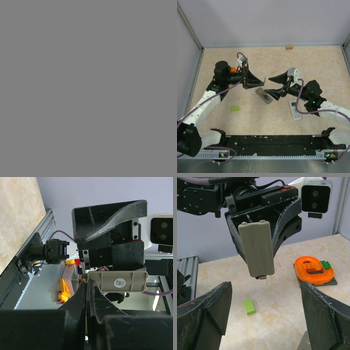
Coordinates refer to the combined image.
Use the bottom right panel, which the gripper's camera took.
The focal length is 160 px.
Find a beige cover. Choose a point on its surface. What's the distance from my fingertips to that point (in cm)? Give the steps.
Where the fingertips would meet: pixel (265, 286), depth ≈ 14.9 cm
Beige cover: pixel (256, 248), depth ≈ 14.5 cm
Ahead = object depth - fingertip depth = 14.5 - 14.9 = -0.4 cm
Right of the fingertips ≈ -0.8 cm
Down from the fingertips ≈ -3.5 cm
Distance = sqrt(ahead^2 + right^2 + down^2) = sqrt((-0.4)^2 + (-0.8)^2 + (-3.5)^2) = 3.6 cm
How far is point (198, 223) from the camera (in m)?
0.652
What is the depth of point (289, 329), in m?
0.419
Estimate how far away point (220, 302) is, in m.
0.114
